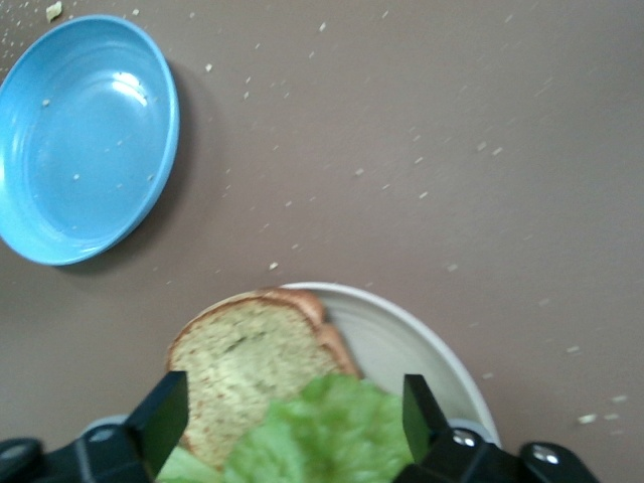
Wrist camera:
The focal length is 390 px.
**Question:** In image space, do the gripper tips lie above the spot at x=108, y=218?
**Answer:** No.

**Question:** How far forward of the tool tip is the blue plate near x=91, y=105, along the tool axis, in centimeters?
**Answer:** About 18.8 centimeters.

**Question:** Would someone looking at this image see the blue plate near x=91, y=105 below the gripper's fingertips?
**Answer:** No.

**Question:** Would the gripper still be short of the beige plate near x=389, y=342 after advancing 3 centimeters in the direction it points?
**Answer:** Yes.

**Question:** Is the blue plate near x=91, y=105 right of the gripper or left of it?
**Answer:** Left.

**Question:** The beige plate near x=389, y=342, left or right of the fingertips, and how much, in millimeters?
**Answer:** Right 48 millimeters.

